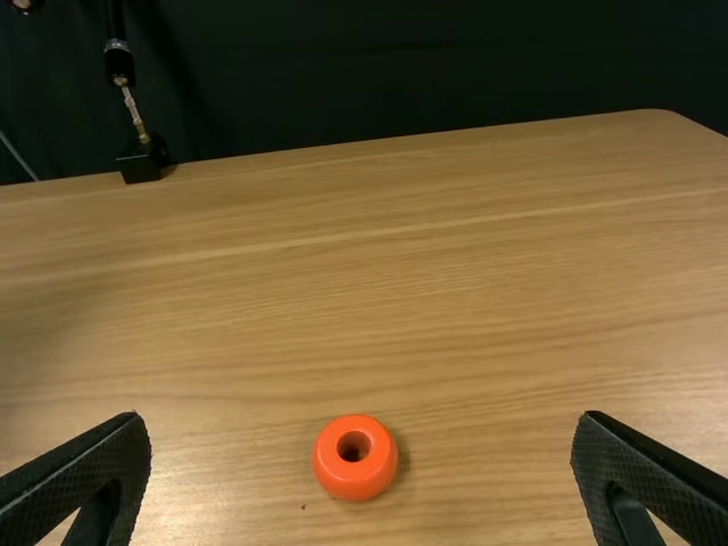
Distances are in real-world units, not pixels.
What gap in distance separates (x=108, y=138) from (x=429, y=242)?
0.544 meters

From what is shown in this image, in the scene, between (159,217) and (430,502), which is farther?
(159,217)

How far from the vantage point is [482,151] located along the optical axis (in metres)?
0.535

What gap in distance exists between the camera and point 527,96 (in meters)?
0.647

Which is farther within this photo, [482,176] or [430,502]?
[482,176]

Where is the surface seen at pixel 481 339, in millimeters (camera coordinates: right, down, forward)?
(84, 44, 298)

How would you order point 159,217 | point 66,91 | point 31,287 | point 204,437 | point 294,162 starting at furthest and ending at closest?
point 66,91, point 294,162, point 159,217, point 31,287, point 204,437

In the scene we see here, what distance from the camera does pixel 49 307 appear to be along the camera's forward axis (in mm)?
373

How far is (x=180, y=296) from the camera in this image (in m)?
0.366

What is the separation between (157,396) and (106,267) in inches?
7.33

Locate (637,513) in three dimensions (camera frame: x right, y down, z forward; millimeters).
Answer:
(51, 44, 80)

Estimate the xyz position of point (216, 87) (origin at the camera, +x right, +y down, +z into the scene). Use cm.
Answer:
(-20.5, -27.5, 64.3)

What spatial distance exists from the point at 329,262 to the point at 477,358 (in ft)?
0.513

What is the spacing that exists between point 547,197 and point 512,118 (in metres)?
0.283

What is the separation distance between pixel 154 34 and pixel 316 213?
1.277 feet

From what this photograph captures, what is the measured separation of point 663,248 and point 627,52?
409mm

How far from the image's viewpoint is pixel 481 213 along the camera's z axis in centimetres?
42.4

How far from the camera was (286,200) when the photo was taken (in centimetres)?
48.3

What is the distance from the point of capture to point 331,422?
0.236 m

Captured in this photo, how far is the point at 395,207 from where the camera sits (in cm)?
44.9

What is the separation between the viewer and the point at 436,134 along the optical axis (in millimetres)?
589

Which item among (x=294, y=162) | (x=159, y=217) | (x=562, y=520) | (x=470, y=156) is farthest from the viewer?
(x=294, y=162)

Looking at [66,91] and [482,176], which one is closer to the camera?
[482,176]
